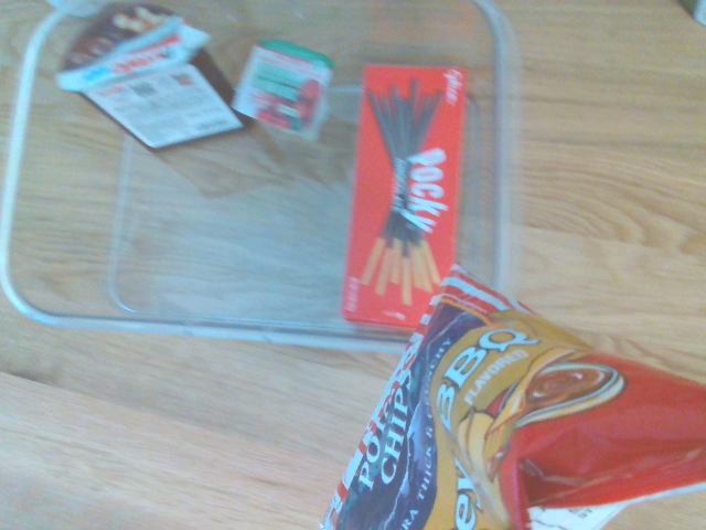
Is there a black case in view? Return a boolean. False
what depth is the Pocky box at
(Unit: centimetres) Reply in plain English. The Pocky box has a depth from the camera of 36.0 centimetres.
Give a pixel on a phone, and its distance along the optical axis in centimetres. I can't see the phone here.
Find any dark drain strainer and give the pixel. I can't spot any dark drain strainer.
